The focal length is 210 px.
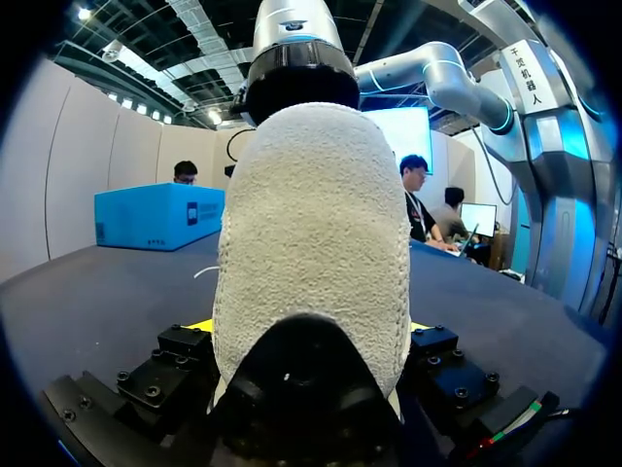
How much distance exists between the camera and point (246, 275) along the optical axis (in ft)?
0.190

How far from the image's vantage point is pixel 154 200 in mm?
329

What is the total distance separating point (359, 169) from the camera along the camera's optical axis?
63mm

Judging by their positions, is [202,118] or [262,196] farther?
[202,118]

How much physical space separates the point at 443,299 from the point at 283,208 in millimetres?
232

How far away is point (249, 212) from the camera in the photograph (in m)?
0.062

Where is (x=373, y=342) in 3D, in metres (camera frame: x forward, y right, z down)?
(0.053, 0.019, 0.031)

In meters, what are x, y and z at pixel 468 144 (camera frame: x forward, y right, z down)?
(2.488, 2.776, -1.629)

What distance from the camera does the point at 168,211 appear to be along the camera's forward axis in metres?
0.341

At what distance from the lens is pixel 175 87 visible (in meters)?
3.148

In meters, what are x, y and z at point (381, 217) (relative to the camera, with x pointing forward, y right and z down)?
(0.062, 0.023, -0.007)

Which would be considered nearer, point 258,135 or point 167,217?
point 258,135

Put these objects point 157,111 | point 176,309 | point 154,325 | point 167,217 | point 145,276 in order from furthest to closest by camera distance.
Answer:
point 157,111
point 167,217
point 145,276
point 176,309
point 154,325

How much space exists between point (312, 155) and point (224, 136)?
9.621 feet

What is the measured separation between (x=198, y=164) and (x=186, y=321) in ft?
8.968

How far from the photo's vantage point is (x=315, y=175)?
62 millimetres

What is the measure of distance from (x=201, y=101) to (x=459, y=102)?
5961mm

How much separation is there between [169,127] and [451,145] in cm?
358.3

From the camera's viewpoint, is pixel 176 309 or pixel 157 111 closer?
pixel 176 309

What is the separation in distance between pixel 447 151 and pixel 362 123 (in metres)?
2.817

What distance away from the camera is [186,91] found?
345.1cm

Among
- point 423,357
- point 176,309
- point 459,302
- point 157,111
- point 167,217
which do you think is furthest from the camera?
point 157,111

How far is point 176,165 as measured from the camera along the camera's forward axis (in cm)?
131.1
